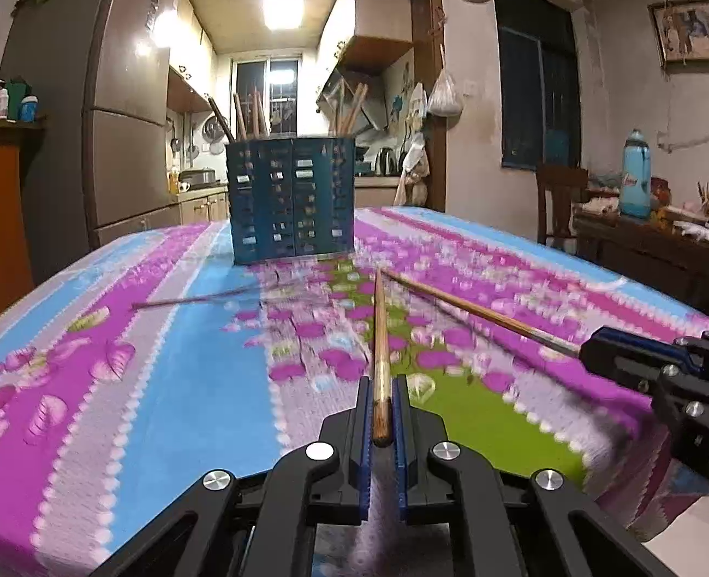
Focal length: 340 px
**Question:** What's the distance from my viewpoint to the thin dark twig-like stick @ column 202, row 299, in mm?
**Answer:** Approximately 269 millimeters

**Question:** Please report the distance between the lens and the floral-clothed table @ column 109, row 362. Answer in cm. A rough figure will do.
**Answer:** Approximately 17 centimeters

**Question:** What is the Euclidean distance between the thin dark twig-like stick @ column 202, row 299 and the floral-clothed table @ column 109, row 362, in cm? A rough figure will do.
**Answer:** Approximately 11 centimeters

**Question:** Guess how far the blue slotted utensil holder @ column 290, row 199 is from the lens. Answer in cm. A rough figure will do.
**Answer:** Approximately 35 centimeters

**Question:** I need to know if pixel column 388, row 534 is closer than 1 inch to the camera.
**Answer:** Nope

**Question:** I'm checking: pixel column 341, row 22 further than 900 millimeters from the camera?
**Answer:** Yep

